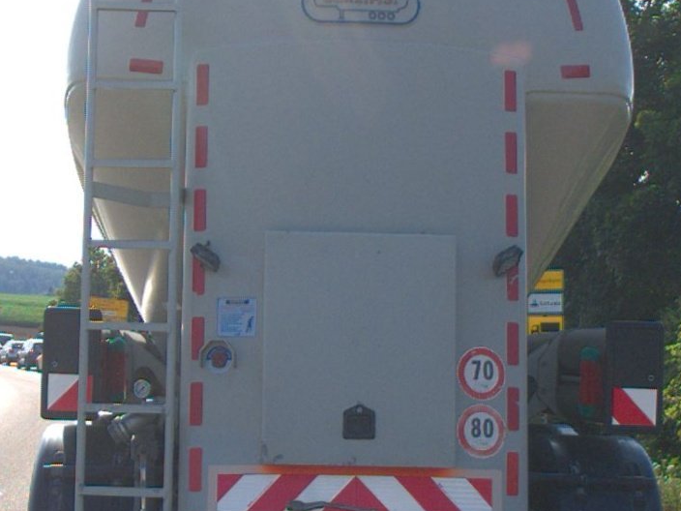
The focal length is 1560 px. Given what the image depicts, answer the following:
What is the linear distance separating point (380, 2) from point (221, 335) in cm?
140

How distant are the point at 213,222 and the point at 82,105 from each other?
871 millimetres

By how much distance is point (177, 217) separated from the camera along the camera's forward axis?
6661 mm

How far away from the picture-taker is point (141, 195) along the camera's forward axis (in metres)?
6.83

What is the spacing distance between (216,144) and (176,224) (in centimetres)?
67

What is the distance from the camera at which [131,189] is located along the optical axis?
6.79m

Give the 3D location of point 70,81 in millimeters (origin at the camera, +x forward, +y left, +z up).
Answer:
(6450, 1112, 679)

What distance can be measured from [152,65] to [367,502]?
1.87m

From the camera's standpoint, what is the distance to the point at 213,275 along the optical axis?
603 centimetres

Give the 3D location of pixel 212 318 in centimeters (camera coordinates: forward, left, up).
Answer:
(600, 50, -23)

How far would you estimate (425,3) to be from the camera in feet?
20.4

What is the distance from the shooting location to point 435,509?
5.83 m

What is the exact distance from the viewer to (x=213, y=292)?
600 centimetres

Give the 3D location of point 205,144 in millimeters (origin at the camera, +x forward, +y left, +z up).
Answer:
(6167, 533, 415)

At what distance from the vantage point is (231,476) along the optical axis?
586 cm

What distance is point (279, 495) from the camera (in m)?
5.81
